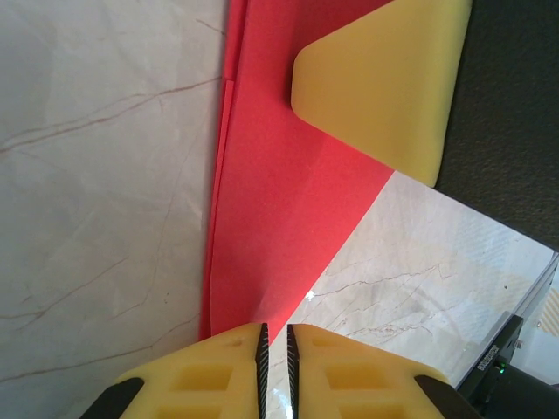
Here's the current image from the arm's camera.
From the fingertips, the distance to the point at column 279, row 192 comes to 4.0 centimetres.
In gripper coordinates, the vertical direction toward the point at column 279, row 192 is up.
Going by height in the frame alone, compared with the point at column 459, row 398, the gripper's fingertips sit higher.
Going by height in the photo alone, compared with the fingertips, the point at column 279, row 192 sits higher.
